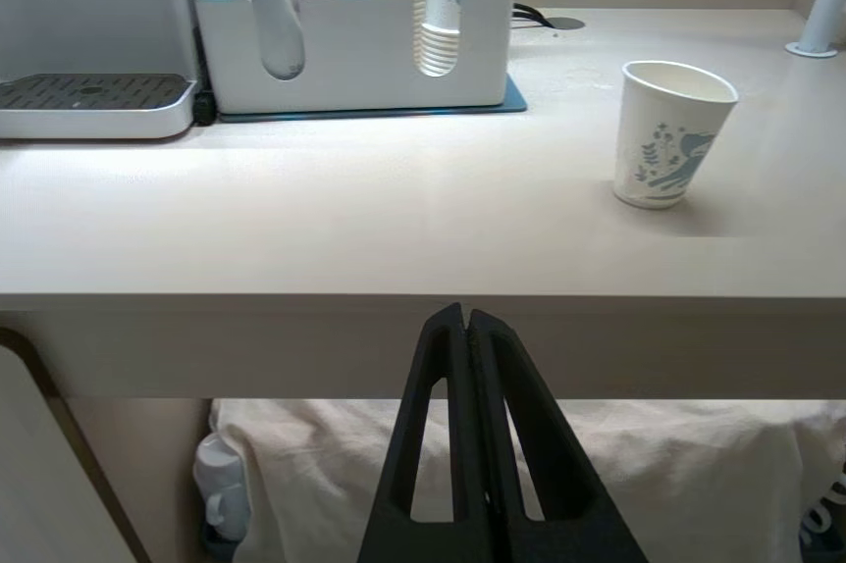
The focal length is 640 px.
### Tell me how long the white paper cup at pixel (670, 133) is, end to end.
Maybe 10.1 cm.

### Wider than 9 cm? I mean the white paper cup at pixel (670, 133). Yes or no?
no

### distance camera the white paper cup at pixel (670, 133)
Looks like 43.8 cm.

